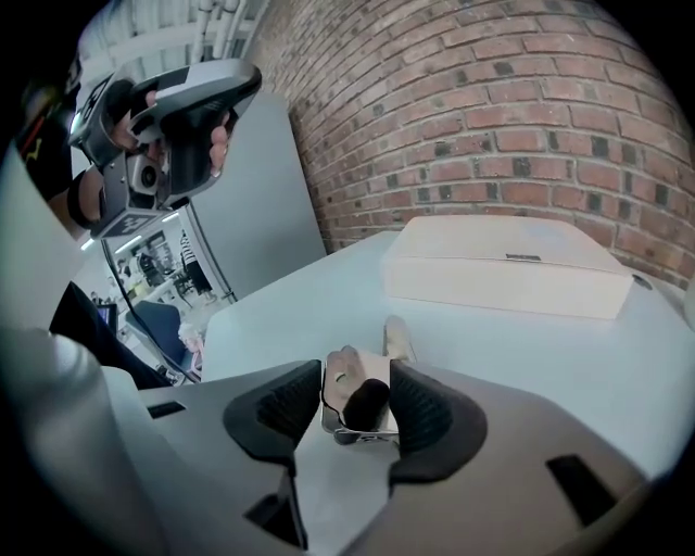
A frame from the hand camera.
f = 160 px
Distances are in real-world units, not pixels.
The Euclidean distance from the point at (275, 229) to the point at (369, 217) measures 43.4cm.
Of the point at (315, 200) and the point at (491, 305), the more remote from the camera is the point at (315, 200).
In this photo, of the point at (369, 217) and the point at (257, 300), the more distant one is the point at (369, 217).
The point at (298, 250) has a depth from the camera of 81.1cm.
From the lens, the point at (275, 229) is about 70.8cm away.
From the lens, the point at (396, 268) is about 24.0cm away.
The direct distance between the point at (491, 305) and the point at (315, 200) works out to 95.4cm.
